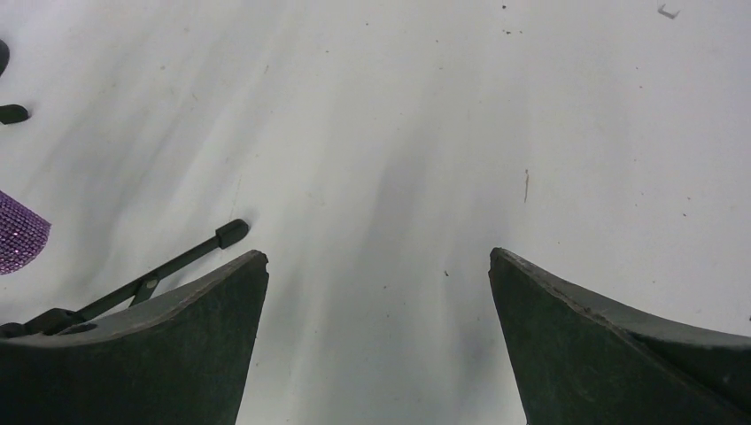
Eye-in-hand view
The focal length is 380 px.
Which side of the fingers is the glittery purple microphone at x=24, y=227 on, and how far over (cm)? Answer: 18.5cm left
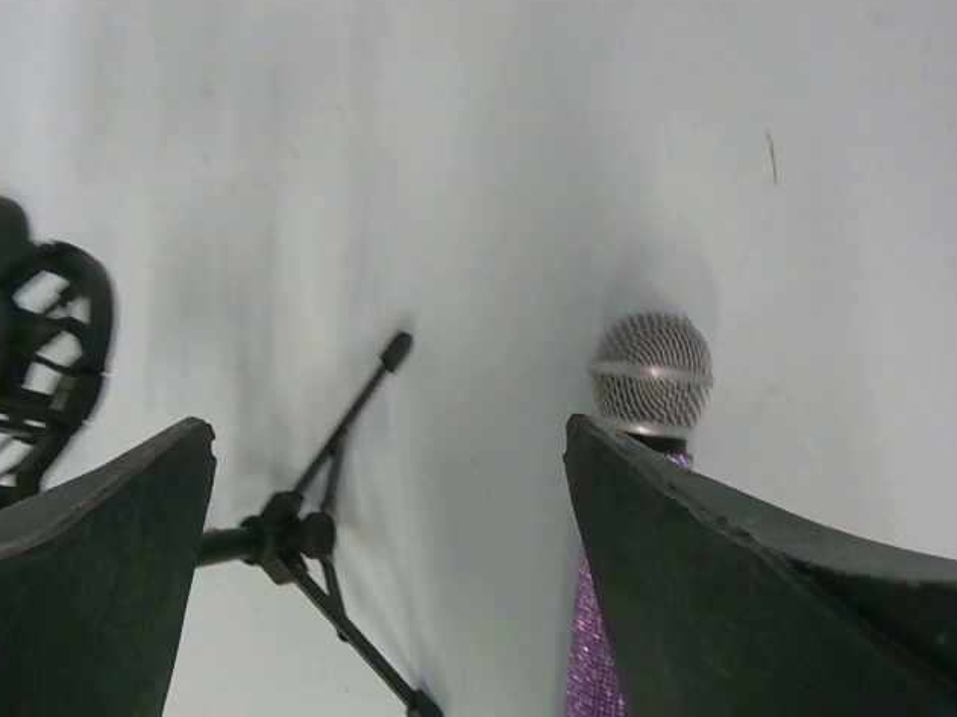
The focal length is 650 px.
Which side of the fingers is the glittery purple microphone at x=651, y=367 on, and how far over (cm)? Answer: 10.5cm right
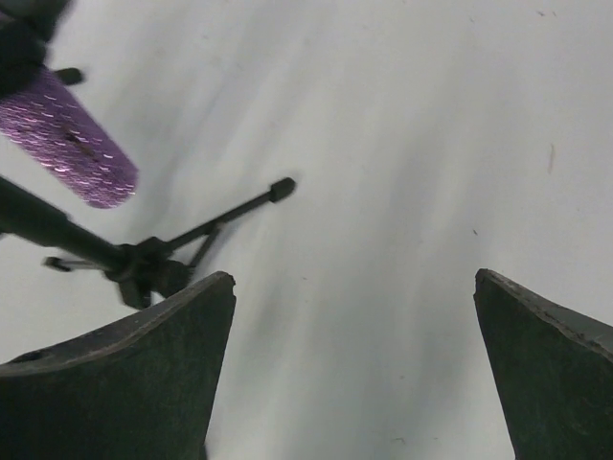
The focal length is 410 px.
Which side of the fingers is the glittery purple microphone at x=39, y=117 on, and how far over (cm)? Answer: 15.4cm left
